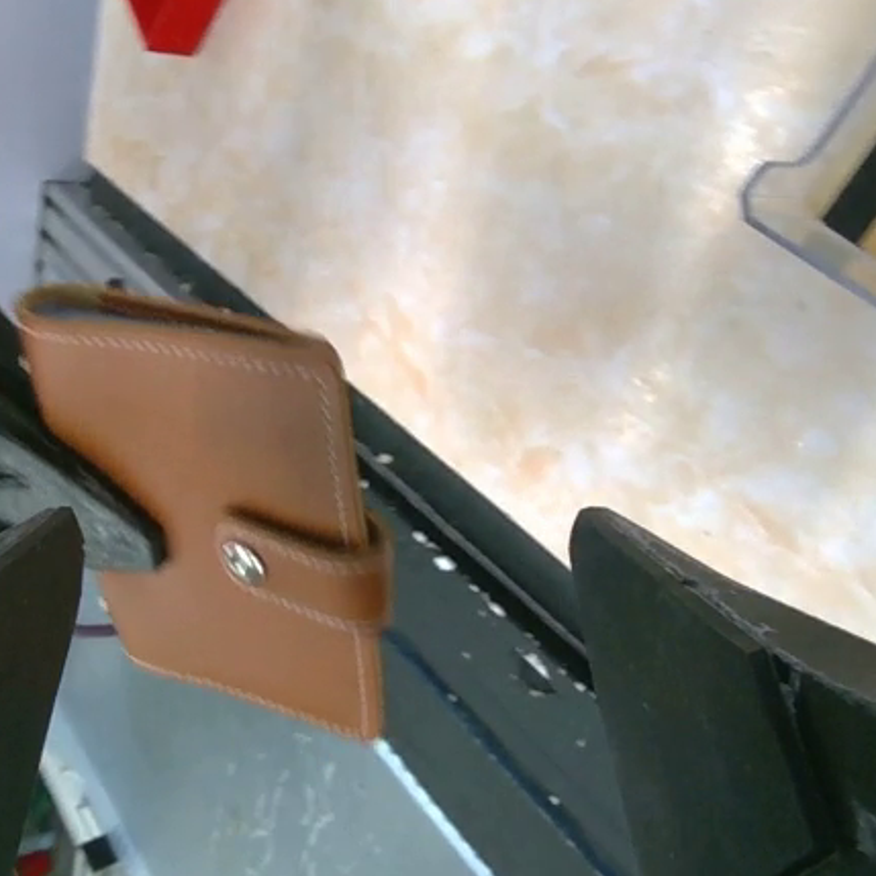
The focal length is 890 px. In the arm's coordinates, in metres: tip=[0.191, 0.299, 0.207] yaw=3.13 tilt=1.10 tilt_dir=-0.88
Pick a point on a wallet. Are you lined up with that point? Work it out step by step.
Wallet: at (195, 395)
Going straight down, the gripper lands at: (828, 424)
Offset right in the image ≈ -0.034 m
Offset up in the image ≈ 0.019 m
Image right, in the arm's axes = (cos(yaw), sin(yaw)) = (cos(3.13), sin(3.13)) = (-1.000, 0.012)
Image up, in the arm's axes = (-sin(yaw), cos(yaw)) = (-0.012, -1.000)
Move = offset right · image right + offset up · image up = -0.034 · (-1.000, 0.012) + 0.019 · (-0.012, -1.000) = (0.034, -0.019) m
New position = tip + move = (0.191, 0.299) + (0.034, -0.019) = (0.225, 0.280) m
Length of the move = √(0.034² + (-0.019)²) = 0.039 m
Lined up (within 0.02 m)? 0.039 ≥ 0.02, so no
